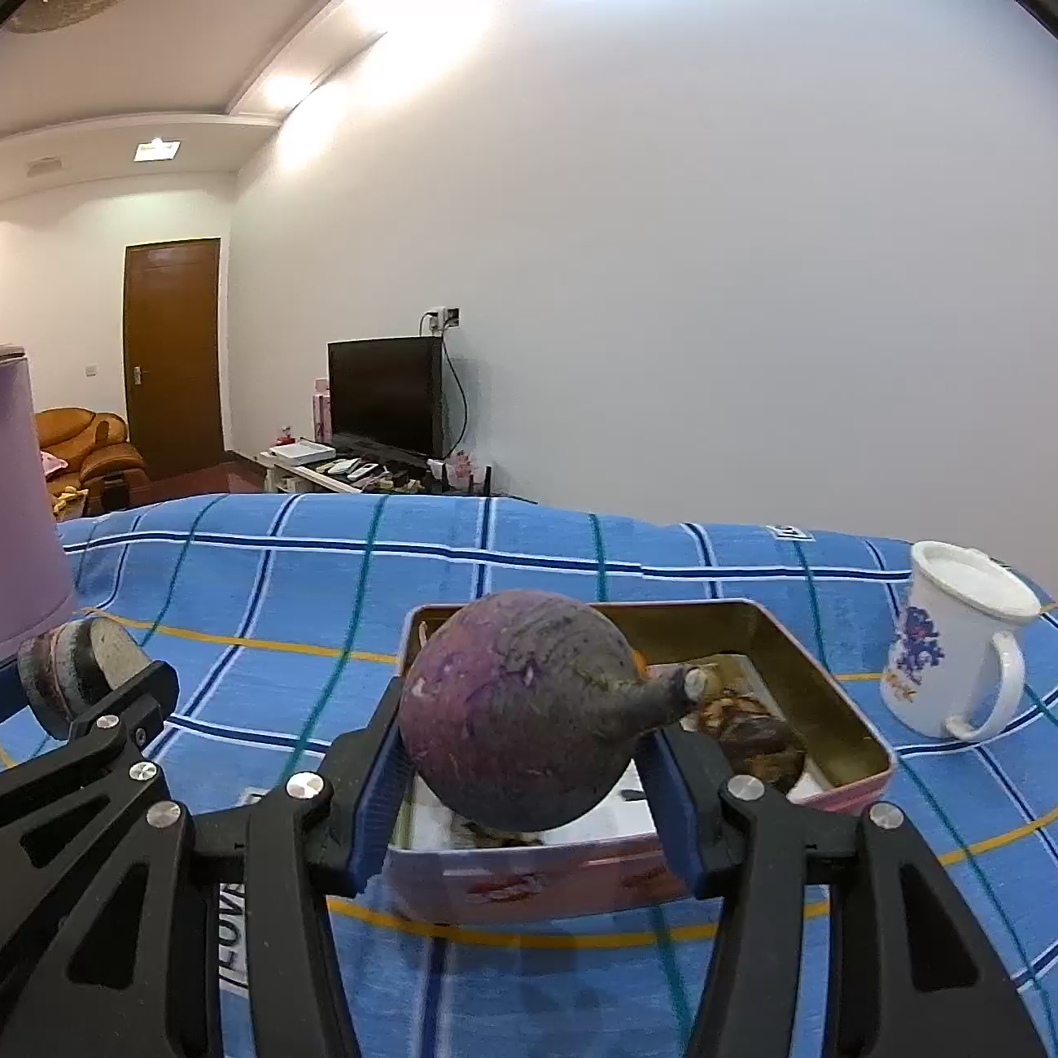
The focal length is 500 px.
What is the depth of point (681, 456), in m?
1.274
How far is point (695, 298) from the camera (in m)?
1.107
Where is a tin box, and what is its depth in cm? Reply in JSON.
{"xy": [841, 732], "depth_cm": 18.7}
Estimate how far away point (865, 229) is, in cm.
74.5
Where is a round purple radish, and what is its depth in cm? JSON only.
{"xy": [515, 708], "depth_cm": 8.2}
